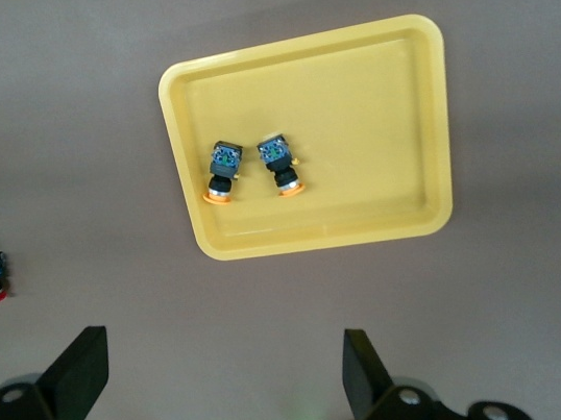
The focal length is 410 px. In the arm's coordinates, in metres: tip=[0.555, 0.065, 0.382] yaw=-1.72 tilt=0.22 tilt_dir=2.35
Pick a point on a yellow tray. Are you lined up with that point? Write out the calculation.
Yellow tray: at (421, 128)
Going straight down, the gripper lands at: (282, 159)
Offset right in the picture ≈ 0.169 m
Offset up in the picture ≈ 0.034 m
Picture right, in the arm's axes = (cos(yaw), sin(yaw)) = (cos(-1.72), sin(-1.72)) = (-0.149, -0.989)
Picture up, in the arm's axes = (-sin(yaw), cos(yaw)) = (0.989, -0.149)
Move = offset right · picture right + offset up · picture up = 0.169 · (-0.149, -0.989) + 0.034 · (0.989, -0.149) = (0.008, -0.172) m
Target = tip + move = (0.555, 0.065) + (0.008, -0.172) = (0.563, -0.107) m
Length of the move = √(0.008² + (-0.172)²) = 0.172 m
Lined up (within 0.02 m)? 0.172 ≥ 0.02, so no
